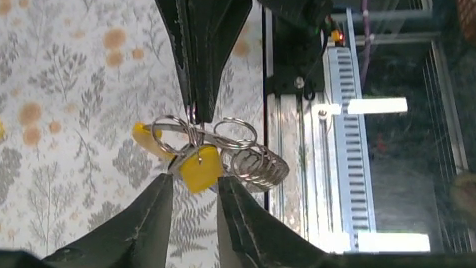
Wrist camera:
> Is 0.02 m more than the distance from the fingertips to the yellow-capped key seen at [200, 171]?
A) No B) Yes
A) No
